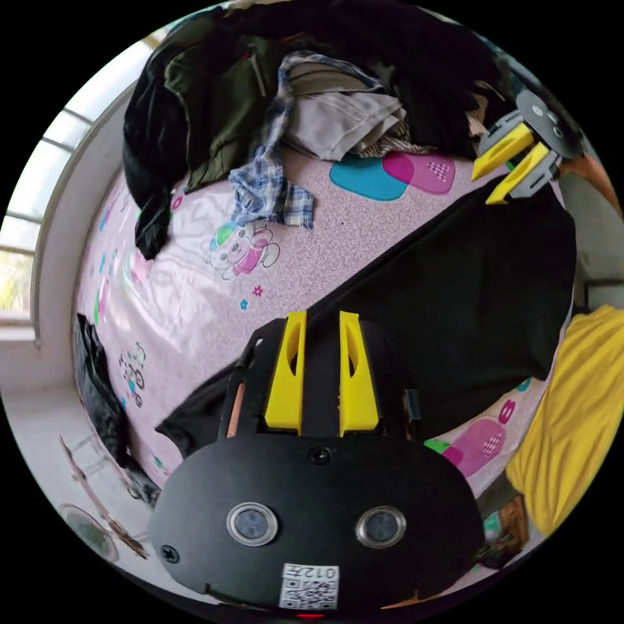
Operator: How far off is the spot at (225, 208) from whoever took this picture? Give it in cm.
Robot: 30.4cm.
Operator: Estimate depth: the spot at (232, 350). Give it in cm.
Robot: 28.7cm.
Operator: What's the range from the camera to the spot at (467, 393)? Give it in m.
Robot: 0.198m.
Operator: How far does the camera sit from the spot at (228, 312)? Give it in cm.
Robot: 29.1cm.
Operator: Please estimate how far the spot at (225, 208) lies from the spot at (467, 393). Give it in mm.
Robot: 532mm.
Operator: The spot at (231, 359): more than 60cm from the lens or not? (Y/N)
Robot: N.
